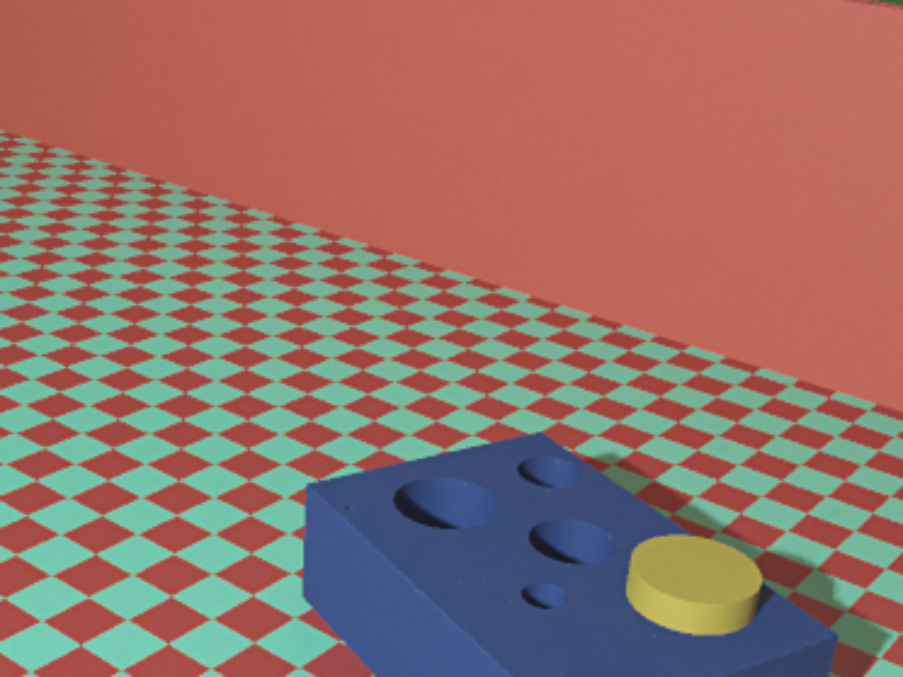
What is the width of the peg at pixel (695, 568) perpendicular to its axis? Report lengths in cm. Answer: 5.4
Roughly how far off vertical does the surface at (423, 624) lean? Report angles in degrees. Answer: 0
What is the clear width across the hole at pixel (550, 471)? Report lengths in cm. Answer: 3.3
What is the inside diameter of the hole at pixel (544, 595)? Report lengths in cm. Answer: 2.0
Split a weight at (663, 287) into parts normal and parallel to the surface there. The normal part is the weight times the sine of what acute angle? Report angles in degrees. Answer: 0
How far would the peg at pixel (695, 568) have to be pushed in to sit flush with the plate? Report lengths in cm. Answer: 1.5
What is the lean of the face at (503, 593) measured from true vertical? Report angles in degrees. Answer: 90
